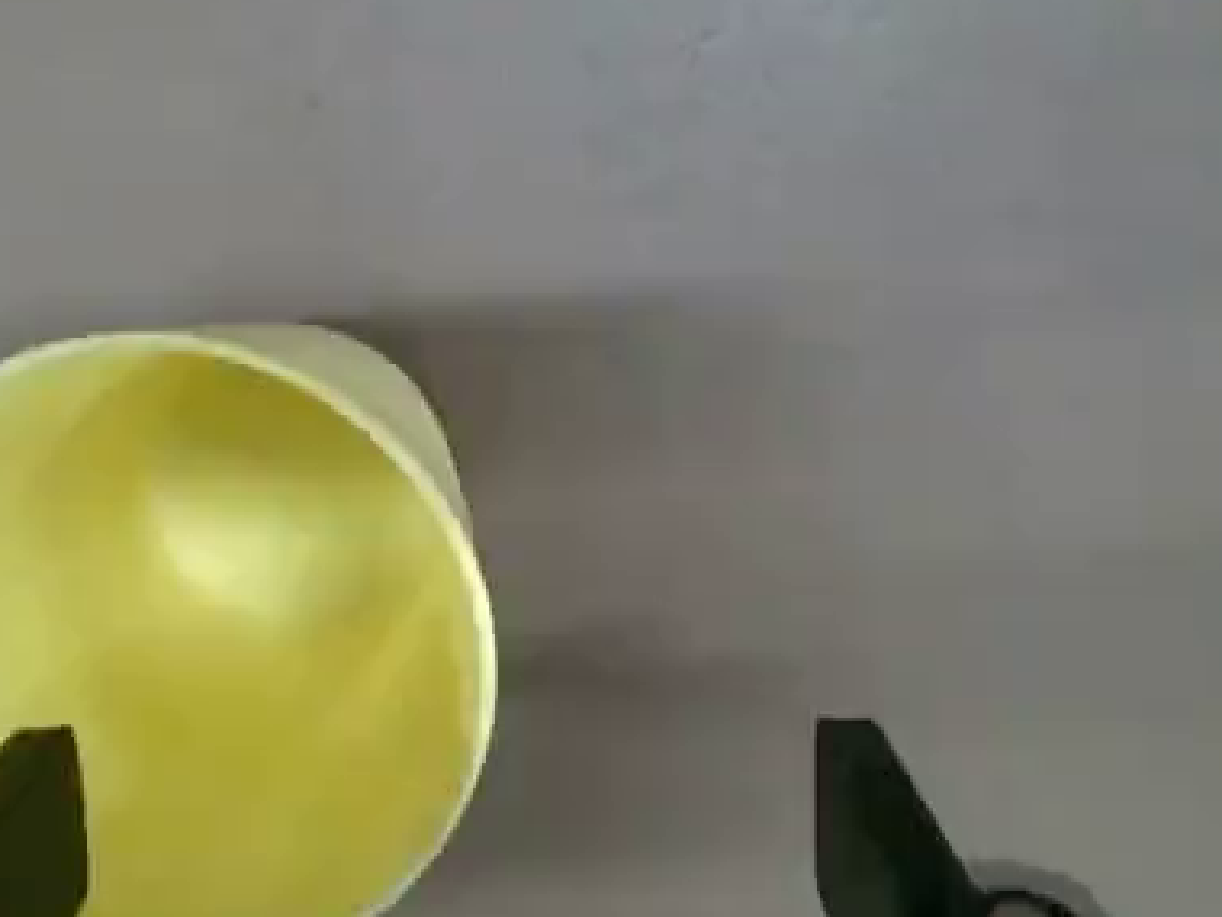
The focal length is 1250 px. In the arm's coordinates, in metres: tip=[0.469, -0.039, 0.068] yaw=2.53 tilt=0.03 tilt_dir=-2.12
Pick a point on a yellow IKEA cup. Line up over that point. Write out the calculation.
Yellow IKEA cup: pixel (172, 545)
Where the gripper would land: (460, 728)
Gap right in the image: about -0.054 m
Gap up in the image: about 0.005 m
Image right, in the arm's axes = (cos(yaw), sin(yaw)) = (cos(2.53), sin(2.53)) = (-0.819, 0.574)
Image up, in the arm's axes = (-sin(yaw), cos(yaw)) = (-0.574, -0.819)
Move = gap right * image right + gap up * image up = -0.054 * (-0.819, 0.574) + 0.005 * (-0.574, -0.819) = (0.041, -0.035) m
New position = tip + move = (0.469, -0.039) + (0.041, -0.035) = (0.510, -0.074) m
Length of the move = sqrt(0.041^2 + (-0.035)^2) = 0.054 m
Already lined up (within 0.02 m)? 0.054 >= 0.02, so no
